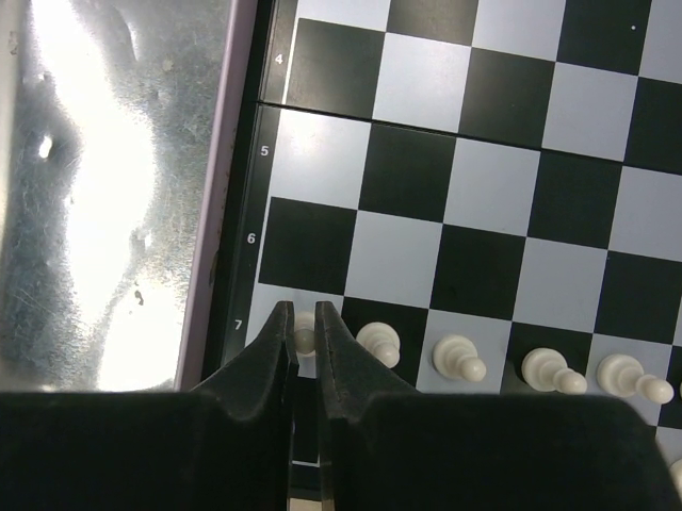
the depth at the spot at 498,104?
A. 35.8 centimeters
B. 4.0 centimeters
C. 8.2 centimeters
D. 17.2 centimeters
Answer: D
I want to know how far the spot at 669,69 is from the camera.
A. 17.8 centimeters
B. 4.5 centimeters
C. 8.9 centimeters
D. 2.2 centimeters
Answer: A
What's the z-distance of the spot at 638,112 from the camera?
A. 7.2 centimeters
B. 11.3 centimeters
C. 17.7 centimeters
Answer: C
distance from camera to the spot at 666,232?
A. 8.8 centimeters
B. 17.9 centimeters
Answer: B
Work out how far the spot at 384,28 is from the camera's viewpoint.
A. 26.3 centimeters
B. 41.4 centimeters
C. 16.7 centimeters
Answer: C
